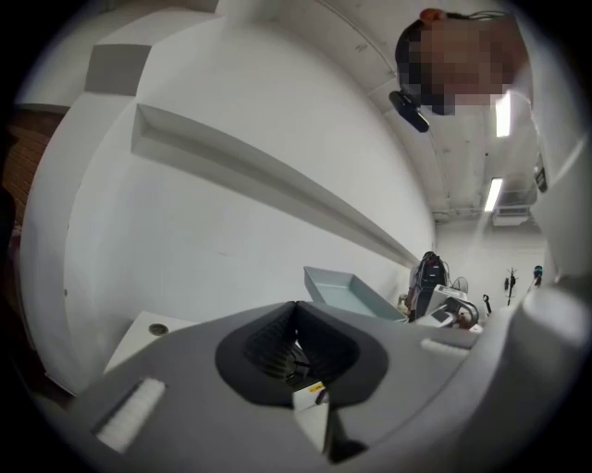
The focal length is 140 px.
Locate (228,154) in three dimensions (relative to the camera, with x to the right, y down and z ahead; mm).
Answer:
(-320, -379, 559)

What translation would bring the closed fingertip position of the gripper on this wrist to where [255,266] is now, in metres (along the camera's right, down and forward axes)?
(-0.209, 0.095, 0.535)

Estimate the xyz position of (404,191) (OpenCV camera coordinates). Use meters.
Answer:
(1.337, -0.552, 1.451)

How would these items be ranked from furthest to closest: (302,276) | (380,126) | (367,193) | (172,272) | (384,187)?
(380,126), (384,187), (367,193), (302,276), (172,272)

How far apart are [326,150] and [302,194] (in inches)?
11.23

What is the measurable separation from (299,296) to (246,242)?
0.435 m

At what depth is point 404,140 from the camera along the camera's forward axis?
158.4 cm

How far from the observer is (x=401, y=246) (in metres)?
1.359

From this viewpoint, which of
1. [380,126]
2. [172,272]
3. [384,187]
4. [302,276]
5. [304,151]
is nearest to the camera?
[172,272]

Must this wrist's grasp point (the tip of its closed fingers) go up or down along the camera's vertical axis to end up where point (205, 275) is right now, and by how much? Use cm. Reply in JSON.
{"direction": "down", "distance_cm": 11.9}

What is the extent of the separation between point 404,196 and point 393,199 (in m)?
0.458

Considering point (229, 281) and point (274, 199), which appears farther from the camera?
point (274, 199)

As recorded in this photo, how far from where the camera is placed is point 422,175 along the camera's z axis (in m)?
2.055

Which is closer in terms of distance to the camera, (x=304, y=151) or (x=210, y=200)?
(x=210, y=200)

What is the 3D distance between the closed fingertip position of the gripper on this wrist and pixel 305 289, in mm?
748

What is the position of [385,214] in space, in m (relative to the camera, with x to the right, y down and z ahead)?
(0.749, -0.179, 1.072)

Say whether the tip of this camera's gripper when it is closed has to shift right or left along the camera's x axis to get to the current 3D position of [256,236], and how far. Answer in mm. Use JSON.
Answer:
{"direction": "left", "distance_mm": 203}

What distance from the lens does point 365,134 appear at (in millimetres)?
975

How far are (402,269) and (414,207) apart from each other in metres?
0.967

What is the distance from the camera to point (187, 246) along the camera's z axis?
19.09 inches

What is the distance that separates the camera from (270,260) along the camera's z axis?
68.8 centimetres

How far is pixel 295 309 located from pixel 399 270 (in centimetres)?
221.4

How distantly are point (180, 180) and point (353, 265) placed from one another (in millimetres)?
1218

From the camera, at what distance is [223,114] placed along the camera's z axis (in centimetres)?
40.4

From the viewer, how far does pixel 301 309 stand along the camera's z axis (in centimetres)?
9.8

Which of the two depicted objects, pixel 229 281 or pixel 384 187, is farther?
pixel 384 187

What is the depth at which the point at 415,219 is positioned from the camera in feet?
5.724
